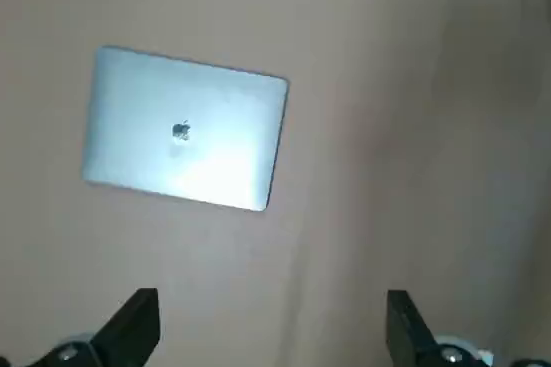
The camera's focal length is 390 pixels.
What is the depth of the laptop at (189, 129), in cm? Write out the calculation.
Physical span ≈ 30.2 cm
Opposite edges: (89, 112), (277, 145)
Span in the image = √((277 − 89)² + (145 − 112)²) = 191 px
Distance = focal length × physical span ÷ span in the image = 390 × 30.2 ÷ 191 = 61.7 cm
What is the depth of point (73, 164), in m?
0.618
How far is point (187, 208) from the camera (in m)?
0.624
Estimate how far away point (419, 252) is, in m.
0.629
